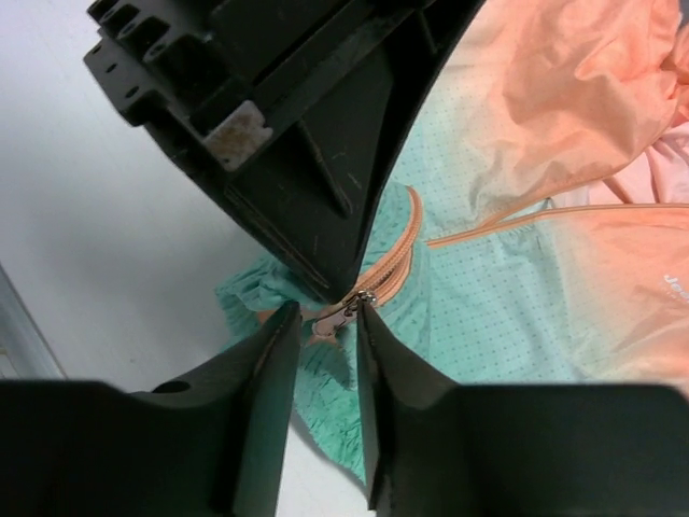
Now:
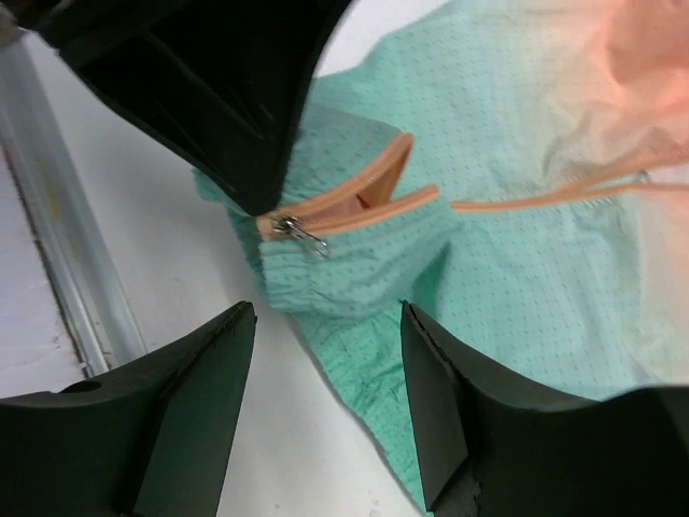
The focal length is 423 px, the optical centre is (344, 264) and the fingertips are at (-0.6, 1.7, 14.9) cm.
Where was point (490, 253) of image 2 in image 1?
[440, 287]
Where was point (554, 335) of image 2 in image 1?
[506, 353]
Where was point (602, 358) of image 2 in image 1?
[547, 367]
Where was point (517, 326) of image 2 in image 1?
[473, 351]
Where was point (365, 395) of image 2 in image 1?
[347, 445]
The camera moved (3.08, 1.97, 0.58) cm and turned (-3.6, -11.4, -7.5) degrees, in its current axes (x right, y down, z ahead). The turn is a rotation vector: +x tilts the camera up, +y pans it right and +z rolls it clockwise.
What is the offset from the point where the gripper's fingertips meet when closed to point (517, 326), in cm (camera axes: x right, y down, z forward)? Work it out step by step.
In image 1: (473, 351)
Lens distortion: small
Corrected for the turn = (473, 351) rotated by (3.6, 11.4, 7.5) degrees = (558, 353)
Disparity in x = 558 − 517 = 41 px
Pixels from centre = 558 − 344 = 214 px
Depth = (focal length × move right − pixels from centre × move ahead) / disparity = (423 × 3.08 − 214 × 0.58) / 41 = (1302.84 − 124.12) / 41 = 1178.72 / 41 = 28.7 cm
Right of the camera = (x − centre x) × depth / focal length = (517 − 344) × 28.7 / 423 = 11.7 cm
Down from the camera = (y − centre y) × depth / focal length = (326 − 264) × 28.7 / 423 = 4.2 cm
Offset = (right, down, depth) − fingertips = (11.7, 4.2, 28.7) − (-0.6, 1.7, 14.9) = (12.3, 2.5, 13.8) cm
If I closed now, would that point be between the fingertips? no
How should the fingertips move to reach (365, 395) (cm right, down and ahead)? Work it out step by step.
In image 1: (347, 445)
Lens distortion: small
Corrected for the turn = (347, 445) rotated by (3.6, 11.4, 7.5) degrees = (409, 421)
Disparity in x = 409 − 365 = 44 px
Pixels from centre = 409 − 344 = 65 px
Depth = (focal length × move right − pixels from centre × move ahead) / disparity = (423 × 3.08 − 65 × 0.58) / 44 = (1302.84 − 37.7) / 44 = 1265.14 / 44 = 28.8 cm
Right of the camera = (x − centre x) × depth / focal length = (365 − 344) × 28.8 / 423 = 1.4 cm
Down from the camera = (y − centre y) × depth / focal length = (395 − 264) × 28.8 / 423 = 8.9 cm
Offset = (right, down, depth) − fingertips = (1.4, 8.9, 28.8) − (-0.6, 1.7, 14.9) = (2.0, 7.2, 13.9) cm
If I closed now, would that point be between the fingertips? no
